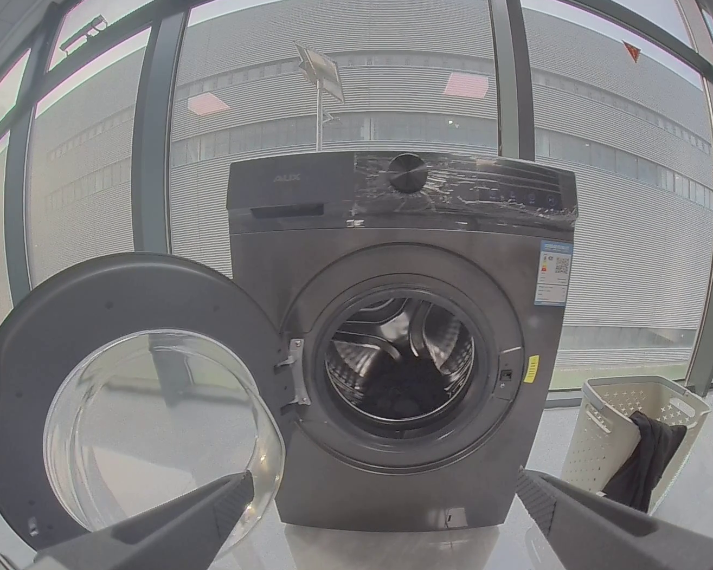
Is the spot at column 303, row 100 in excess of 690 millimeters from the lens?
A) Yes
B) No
A
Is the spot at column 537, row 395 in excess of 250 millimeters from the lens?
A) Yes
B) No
A
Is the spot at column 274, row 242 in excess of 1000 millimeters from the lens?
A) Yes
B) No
B
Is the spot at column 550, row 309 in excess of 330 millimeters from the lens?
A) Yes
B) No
A
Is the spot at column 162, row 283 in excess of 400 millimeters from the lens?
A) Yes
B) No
B
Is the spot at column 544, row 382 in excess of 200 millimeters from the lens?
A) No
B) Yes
B
